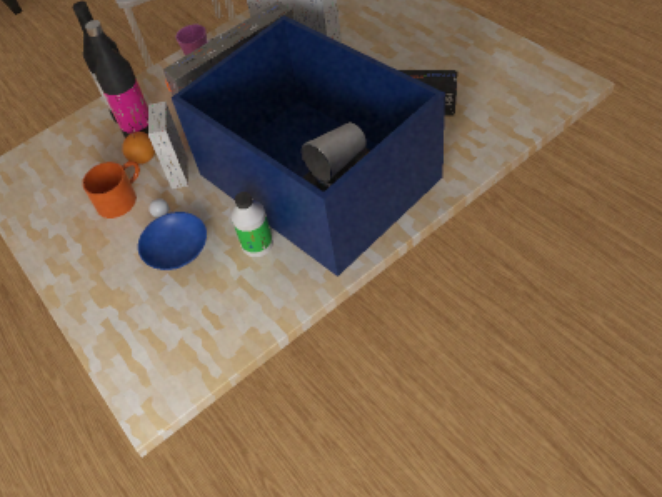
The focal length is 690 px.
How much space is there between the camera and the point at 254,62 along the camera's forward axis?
1.367 m

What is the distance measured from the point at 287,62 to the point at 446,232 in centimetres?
100.3

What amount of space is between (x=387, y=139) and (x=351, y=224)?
0.518 ft

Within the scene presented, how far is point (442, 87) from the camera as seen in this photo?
1.414m

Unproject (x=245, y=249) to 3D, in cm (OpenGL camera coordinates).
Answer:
(-16.0, -0.1, -129.0)

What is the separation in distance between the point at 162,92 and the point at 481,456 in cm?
121.9

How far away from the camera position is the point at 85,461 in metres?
1.939

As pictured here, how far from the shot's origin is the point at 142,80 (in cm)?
164.9

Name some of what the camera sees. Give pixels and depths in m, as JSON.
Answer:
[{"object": "cup", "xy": [334, 149], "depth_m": 1.216}, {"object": "bowl", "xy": [172, 240], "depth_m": 1.341}, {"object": "bottle", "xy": [119, 84], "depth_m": 1.377}]

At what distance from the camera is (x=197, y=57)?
53.61 inches

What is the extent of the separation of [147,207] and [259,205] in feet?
0.992

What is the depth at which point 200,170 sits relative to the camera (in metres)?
1.422

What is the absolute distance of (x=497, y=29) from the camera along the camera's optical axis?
1.608 metres

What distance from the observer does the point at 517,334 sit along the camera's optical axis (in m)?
2.038

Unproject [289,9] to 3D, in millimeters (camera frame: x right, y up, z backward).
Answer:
(-87, 503, -1421)
